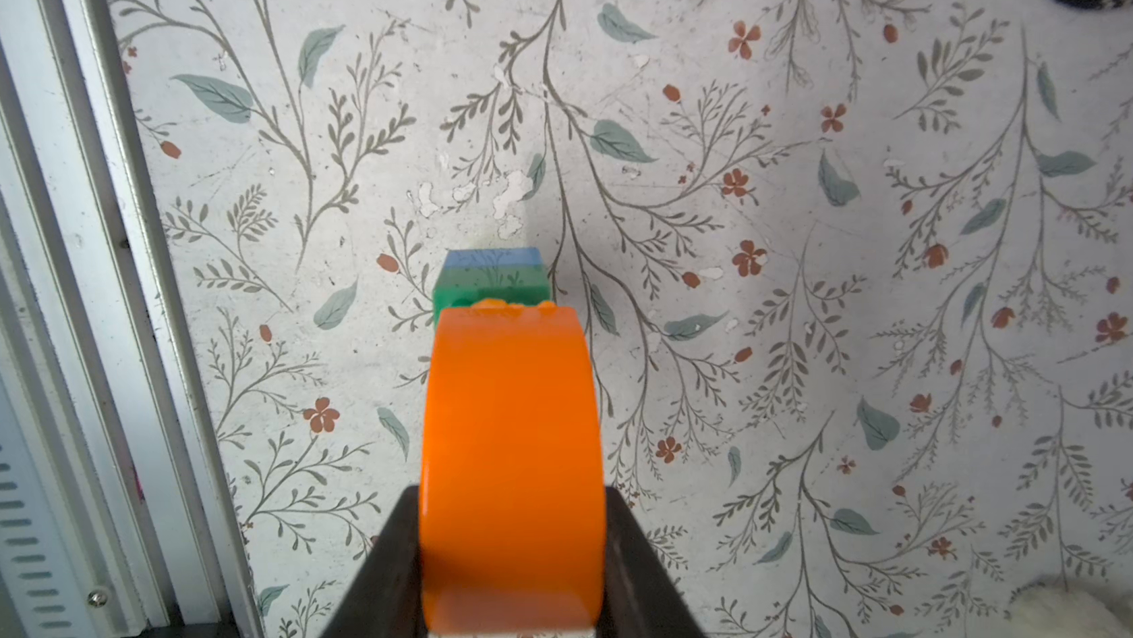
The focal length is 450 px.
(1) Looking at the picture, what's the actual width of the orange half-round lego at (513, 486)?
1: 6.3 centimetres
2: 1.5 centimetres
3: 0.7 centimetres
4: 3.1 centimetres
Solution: 4: 3.1 centimetres
